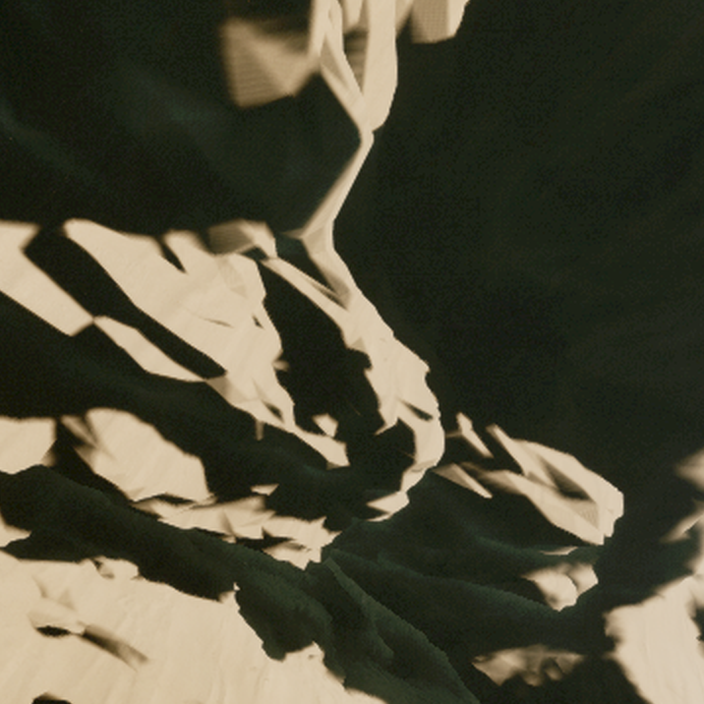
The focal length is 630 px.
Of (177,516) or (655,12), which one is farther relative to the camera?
(655,12)

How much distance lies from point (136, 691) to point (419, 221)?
13.6 metres

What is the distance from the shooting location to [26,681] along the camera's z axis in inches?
453

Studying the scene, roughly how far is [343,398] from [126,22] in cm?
822

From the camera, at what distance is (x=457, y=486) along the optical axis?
1932 centimetres

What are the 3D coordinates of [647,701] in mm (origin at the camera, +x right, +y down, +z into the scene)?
(10817, 12683, 21722)

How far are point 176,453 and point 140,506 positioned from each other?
140 centimetres

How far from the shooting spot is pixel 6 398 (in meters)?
11.3

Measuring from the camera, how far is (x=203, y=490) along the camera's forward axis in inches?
552

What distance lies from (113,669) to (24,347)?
6338 millimetres

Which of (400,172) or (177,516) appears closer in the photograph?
(177,516)

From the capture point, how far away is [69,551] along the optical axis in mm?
14368

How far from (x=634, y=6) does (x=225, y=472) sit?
16353 millimetres

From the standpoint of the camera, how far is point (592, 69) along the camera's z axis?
1740 cm

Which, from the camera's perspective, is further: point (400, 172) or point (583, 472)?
point (583, 472)

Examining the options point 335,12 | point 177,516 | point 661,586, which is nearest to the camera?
point 335,12

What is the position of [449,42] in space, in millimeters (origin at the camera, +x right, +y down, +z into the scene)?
(2293, -7058, 14147)

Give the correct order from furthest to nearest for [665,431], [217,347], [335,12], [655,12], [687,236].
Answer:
[665,431]
[687,236]
[655,12]
[217,347]
[335,12]

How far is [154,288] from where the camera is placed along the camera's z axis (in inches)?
432

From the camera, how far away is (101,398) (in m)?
12.1

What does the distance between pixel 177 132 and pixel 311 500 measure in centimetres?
990

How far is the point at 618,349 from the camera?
21488 mm

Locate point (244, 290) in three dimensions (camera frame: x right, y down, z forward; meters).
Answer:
(-2.04, -1.23, 12.89)
